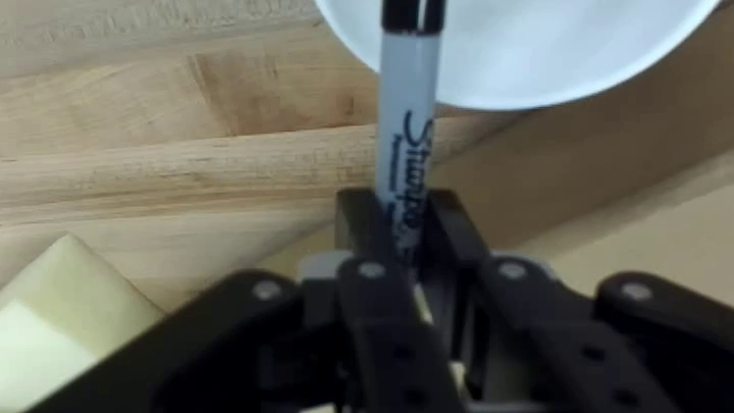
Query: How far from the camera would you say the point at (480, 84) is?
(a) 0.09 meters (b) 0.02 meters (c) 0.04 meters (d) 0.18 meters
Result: d
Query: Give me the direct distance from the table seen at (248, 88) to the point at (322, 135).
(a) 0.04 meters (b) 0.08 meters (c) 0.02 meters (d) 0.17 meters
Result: a
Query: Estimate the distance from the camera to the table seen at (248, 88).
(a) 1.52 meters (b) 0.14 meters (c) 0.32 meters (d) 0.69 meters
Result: c
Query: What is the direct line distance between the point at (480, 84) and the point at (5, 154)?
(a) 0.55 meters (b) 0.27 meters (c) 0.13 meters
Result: b
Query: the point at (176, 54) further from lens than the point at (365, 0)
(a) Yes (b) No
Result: a
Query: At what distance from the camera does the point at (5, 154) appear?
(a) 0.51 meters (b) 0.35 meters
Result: b
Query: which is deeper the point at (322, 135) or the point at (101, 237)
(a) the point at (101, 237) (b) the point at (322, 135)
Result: a
